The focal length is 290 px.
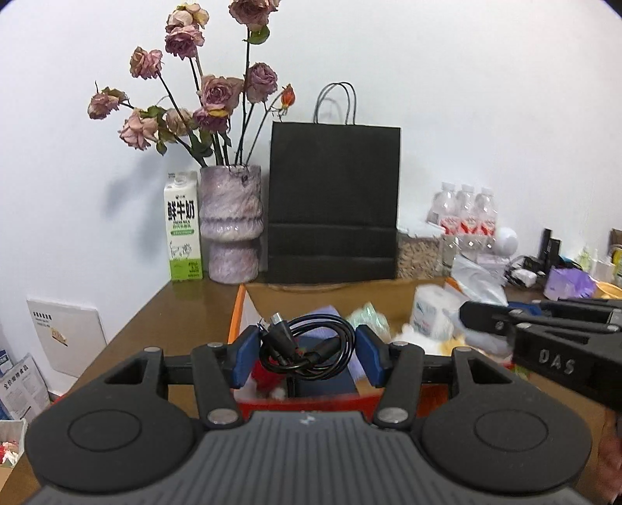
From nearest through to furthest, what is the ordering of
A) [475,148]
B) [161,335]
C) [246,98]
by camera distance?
1. [161,335]
2. [246,98]
3. [475,148]

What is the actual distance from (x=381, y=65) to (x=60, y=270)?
1.11 m

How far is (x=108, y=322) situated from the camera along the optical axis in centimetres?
74.7

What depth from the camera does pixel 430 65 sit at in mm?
552

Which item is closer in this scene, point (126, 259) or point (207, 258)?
point (207, 258)

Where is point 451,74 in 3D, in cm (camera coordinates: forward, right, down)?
(55.8, 36.0, -46.9)

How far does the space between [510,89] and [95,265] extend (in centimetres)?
130.3

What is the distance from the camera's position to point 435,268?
1.962 ft

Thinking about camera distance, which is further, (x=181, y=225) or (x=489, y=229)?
(x=489, y=229)

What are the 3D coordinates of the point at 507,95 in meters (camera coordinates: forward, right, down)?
(0.567, 0.550, -0.456)

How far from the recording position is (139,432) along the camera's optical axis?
1.81 inches

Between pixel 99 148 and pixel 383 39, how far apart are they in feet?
2.58

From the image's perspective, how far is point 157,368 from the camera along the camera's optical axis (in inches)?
3.12

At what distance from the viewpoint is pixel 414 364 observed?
0.279 feet

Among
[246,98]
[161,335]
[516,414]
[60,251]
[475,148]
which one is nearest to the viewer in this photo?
[516,414]

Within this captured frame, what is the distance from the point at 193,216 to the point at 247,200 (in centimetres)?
12.8

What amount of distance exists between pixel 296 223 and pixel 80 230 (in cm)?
65.7

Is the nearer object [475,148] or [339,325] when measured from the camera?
[339,325]

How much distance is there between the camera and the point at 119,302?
28.59 inches

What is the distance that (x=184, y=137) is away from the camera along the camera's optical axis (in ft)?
1.69

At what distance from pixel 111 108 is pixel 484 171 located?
87.8cm

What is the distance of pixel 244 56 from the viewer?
54.5 centimetres

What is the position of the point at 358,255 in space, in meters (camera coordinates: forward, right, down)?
(0.576, 0.099, -0.010)
